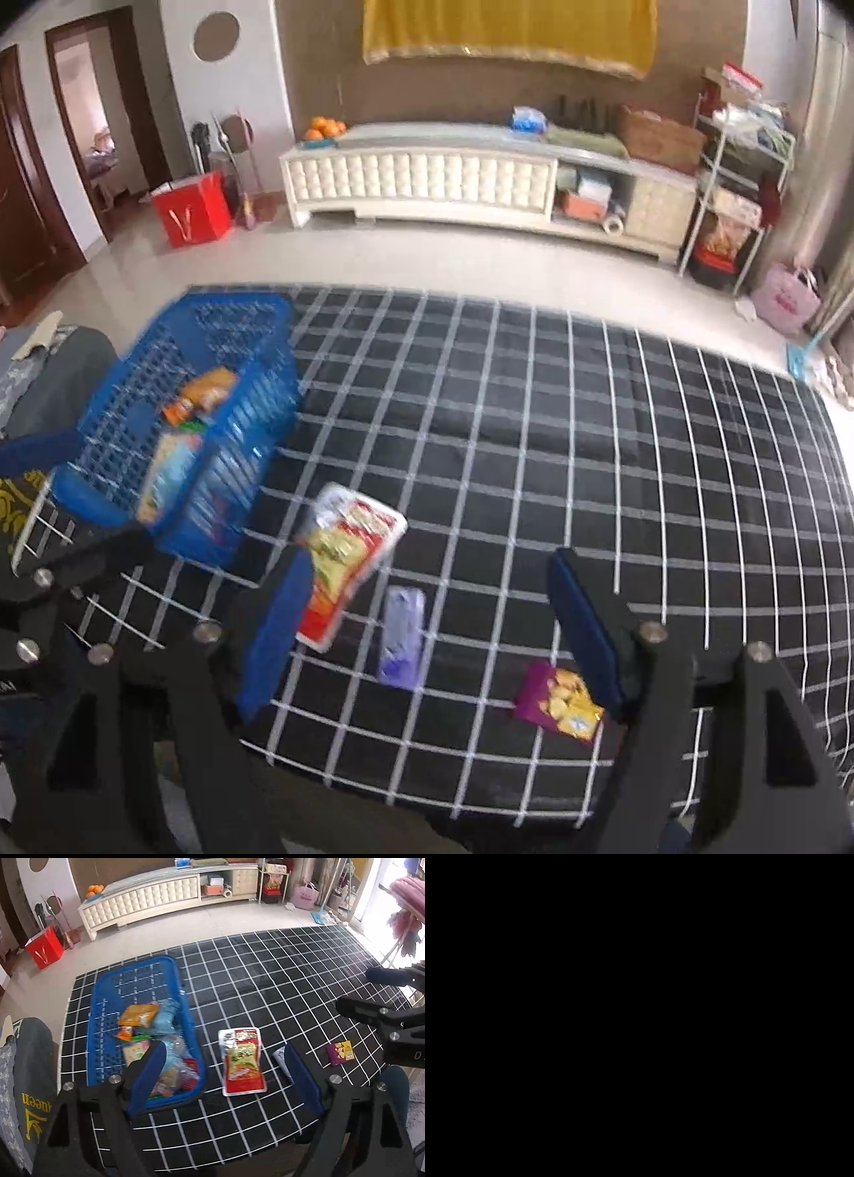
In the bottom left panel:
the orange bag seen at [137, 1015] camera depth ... 33.1 centimetres
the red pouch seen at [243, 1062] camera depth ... 31.2 centimetres
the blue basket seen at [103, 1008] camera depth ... 28.9 centimetres
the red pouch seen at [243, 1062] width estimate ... 6.9 centimetres
